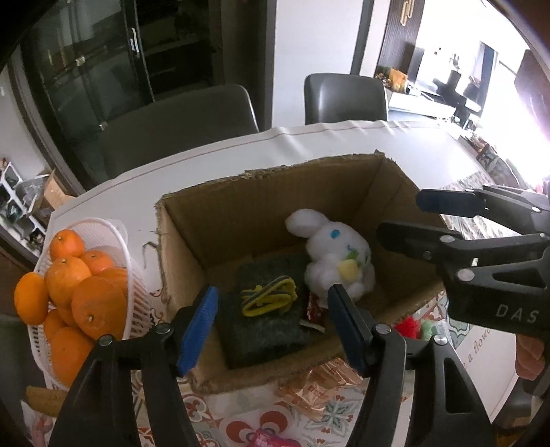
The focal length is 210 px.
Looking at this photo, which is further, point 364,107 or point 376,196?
point 364,107

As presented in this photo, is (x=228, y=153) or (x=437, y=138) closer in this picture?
(x=228, y=153)

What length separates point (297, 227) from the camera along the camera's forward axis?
0.720ft

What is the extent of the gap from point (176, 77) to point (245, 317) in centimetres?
306.4

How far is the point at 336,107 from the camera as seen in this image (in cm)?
53.9

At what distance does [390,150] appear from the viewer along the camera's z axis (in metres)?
0.459

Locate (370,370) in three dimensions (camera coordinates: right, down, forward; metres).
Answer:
(0.036, 0.051, 0.061)

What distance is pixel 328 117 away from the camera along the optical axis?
0.545 m

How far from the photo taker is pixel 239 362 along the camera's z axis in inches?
7.57

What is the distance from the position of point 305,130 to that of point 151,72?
278.8cm

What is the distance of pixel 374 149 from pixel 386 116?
340mm

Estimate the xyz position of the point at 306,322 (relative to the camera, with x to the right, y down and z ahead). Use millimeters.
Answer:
(40, 102, 228)

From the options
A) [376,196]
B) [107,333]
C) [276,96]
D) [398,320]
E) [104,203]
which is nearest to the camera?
[398,320]

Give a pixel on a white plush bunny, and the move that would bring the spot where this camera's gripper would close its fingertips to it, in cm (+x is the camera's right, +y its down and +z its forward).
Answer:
(339, 255), offset (7.1, -1.2, 8.5)

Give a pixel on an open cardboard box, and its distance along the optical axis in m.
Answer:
[241,213], 0.199 m

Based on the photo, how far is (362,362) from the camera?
2.49 inches

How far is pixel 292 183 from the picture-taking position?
0.189m

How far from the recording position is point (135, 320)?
190 mm

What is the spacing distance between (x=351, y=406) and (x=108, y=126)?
0.665m
